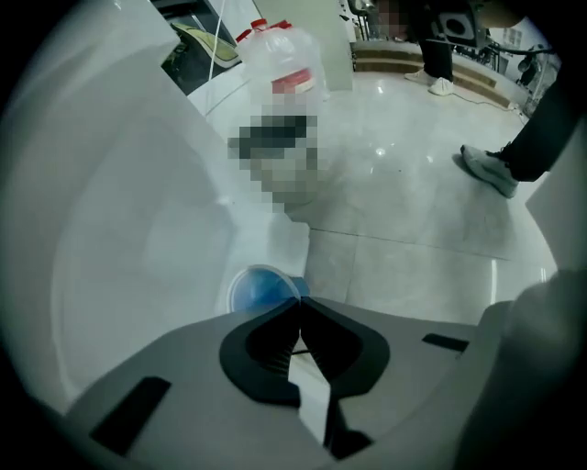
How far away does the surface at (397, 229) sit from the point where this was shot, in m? From the lens, the surface at (397, 229) is about 0.332 m away.
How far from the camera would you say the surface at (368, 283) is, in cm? The z-distance from the camera to the surface at (368, 283) is 32.7 cm.
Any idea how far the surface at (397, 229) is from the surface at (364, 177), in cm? Taking depth into account, the surface at (397, 229) and the surface at (364, 177) are 19.1 cm apart.
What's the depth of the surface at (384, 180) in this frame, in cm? Seen from the camera, the surface at (384, 180) lies at a depth of 36.9 cm.
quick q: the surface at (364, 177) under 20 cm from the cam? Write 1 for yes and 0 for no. 0
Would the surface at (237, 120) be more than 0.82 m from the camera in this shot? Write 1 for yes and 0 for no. 0
